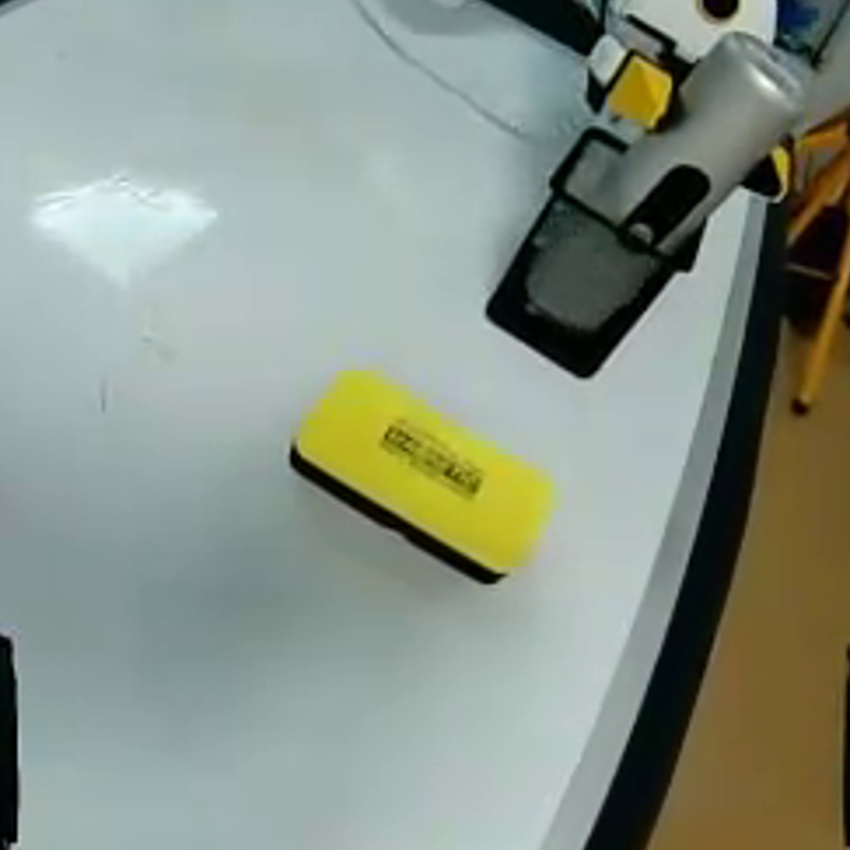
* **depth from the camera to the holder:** 14.0 inches.
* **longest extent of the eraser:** 4.3 inches.
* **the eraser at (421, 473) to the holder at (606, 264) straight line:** 5.5 inches.
